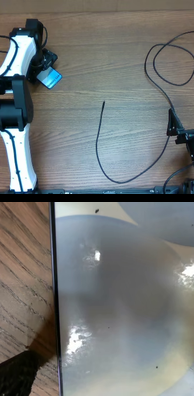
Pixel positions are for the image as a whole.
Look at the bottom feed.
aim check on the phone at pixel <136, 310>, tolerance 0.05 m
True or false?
True.
